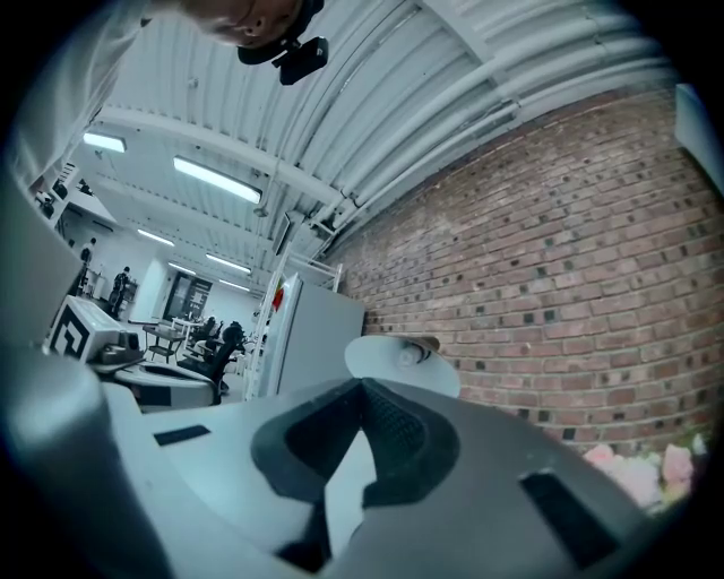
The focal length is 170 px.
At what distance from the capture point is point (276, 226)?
2.698 metres

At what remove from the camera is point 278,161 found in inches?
54.61

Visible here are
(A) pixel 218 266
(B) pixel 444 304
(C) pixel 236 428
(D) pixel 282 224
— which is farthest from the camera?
(A) pixel 218 266

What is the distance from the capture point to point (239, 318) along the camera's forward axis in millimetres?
4806

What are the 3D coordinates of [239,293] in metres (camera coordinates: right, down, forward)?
(-4.081, 0.113, 4.922)

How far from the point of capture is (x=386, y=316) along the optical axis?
1.131 metres

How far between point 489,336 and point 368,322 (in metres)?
0.829

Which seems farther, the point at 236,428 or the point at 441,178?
the point at 441,178

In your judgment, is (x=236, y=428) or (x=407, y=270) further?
(x=407, y=270)

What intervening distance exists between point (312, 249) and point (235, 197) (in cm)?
148.6

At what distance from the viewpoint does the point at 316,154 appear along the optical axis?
1472 mm

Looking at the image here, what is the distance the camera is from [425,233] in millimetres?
1073

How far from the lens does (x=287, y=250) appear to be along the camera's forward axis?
1547 mm

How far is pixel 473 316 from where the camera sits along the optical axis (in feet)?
2.209

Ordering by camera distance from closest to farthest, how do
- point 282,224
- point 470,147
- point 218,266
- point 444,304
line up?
1. point 444,304
2. point 470,147
3. point 282,224
4. point 218,266

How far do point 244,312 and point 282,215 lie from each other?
4.112 m

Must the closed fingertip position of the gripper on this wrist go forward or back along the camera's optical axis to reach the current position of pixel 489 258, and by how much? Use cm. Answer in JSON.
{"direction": "forward", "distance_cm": 57.8}

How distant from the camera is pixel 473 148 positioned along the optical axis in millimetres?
906

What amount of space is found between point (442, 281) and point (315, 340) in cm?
80.2

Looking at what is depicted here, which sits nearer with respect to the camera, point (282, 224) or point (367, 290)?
point (367, 290)

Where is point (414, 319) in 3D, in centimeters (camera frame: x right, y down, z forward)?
(29.5, 16.7, 93.4)

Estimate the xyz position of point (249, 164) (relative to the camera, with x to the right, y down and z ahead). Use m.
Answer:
(-1.205, -1.340, 1.371)

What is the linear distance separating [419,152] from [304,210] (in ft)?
5.896

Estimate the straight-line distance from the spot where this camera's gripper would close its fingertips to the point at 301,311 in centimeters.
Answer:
91.4

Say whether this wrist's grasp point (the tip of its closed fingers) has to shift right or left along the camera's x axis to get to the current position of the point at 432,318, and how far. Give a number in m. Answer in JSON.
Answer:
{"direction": "right", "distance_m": 0.372}

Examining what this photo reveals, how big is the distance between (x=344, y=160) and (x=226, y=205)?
7.158 feet

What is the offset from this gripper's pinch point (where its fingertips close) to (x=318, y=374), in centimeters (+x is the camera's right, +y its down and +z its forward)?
(-25.7, 45.6, 83.6)
